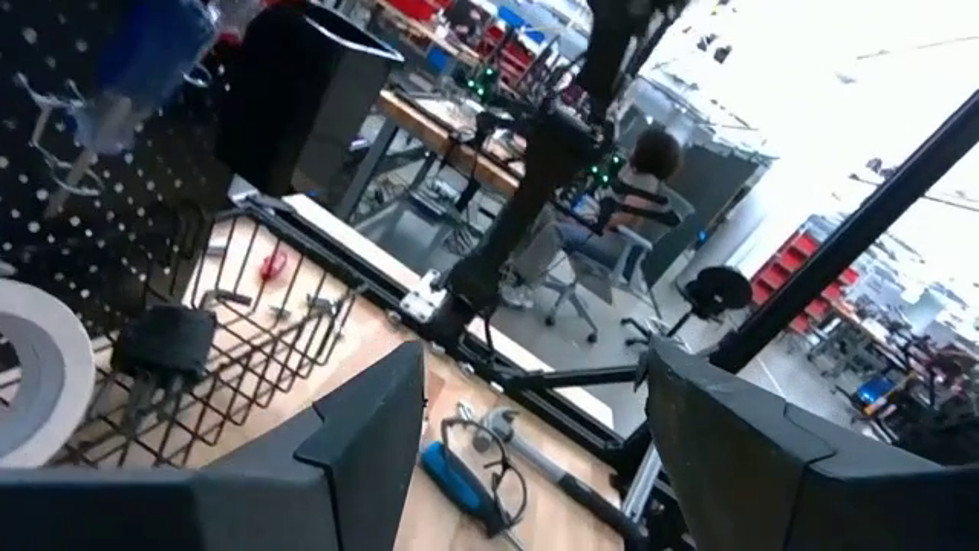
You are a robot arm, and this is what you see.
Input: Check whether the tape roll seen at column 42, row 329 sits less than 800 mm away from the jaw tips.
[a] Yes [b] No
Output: a
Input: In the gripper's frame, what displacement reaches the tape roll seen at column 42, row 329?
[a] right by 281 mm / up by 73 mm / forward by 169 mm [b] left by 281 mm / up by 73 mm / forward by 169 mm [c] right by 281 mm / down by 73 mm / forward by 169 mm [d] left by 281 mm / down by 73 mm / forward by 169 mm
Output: d
